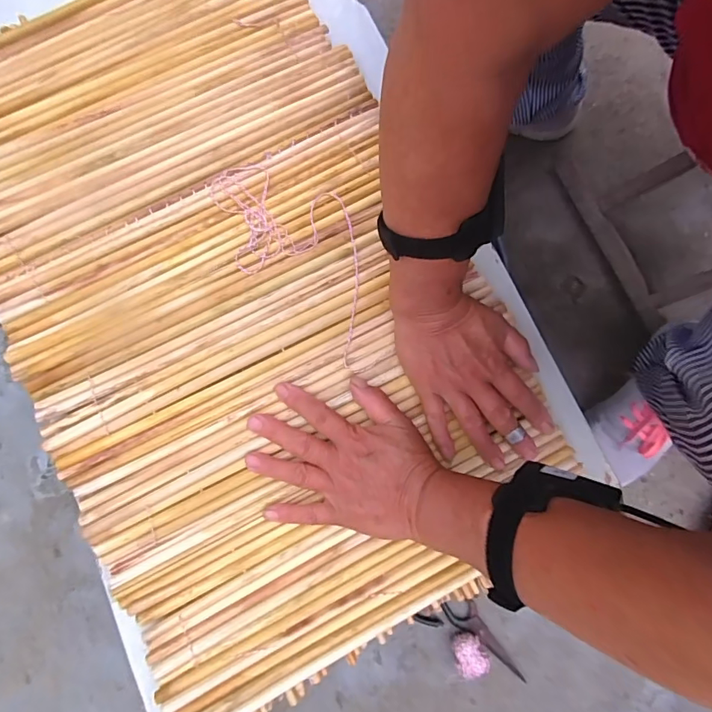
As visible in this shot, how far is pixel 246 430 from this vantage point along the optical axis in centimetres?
41.2

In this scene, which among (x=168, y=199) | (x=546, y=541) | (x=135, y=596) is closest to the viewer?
(x=546, y=541)

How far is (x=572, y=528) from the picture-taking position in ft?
0.903

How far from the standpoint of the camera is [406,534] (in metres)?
0.391

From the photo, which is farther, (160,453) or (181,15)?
(181,15)

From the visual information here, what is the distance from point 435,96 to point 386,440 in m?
0.261

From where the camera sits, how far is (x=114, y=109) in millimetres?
428

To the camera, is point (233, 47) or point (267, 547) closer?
point (267, 547)

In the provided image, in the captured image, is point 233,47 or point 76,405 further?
point 233,47

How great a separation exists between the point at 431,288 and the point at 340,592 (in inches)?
10.14

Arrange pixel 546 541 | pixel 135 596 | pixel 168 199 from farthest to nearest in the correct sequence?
pixel 168 199 > pixel 135 596 > pixel 546 541

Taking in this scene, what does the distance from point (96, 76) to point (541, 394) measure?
0.527m

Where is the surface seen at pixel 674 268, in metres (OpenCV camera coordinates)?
(0.438, -0.126, 0.662)

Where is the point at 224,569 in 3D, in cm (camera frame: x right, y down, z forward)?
(-10.9, 17.1, 39.9)

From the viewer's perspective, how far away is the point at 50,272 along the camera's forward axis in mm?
410

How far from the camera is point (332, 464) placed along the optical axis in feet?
1.293

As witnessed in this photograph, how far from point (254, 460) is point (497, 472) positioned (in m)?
0.209

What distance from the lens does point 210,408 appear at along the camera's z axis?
411 millimetres

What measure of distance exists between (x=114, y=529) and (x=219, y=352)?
166mm

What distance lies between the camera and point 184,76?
0.440 metres

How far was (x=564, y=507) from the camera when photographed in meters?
0.295

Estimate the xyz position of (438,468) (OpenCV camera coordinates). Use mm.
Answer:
(63, 85, 381)

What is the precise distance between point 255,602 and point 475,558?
7.25 inches
